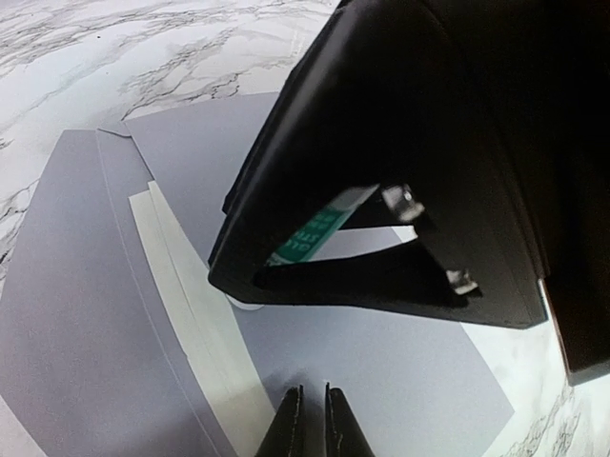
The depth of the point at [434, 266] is 64 mm.
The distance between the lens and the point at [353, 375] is 107 mm.
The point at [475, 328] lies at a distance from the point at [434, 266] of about 93 mm.
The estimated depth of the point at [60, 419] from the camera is 71 mm.
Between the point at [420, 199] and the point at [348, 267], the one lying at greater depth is the point at [348, 267].
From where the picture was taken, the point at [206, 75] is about 182 mm away.
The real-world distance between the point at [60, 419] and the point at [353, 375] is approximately 104 mm.
